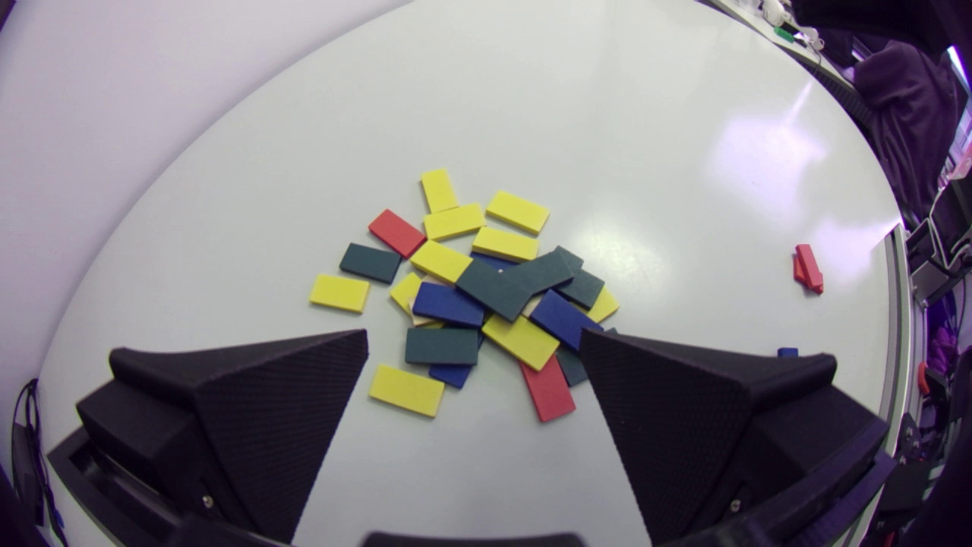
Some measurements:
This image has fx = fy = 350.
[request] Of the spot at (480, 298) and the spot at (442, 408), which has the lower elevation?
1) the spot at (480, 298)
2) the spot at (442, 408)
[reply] 2
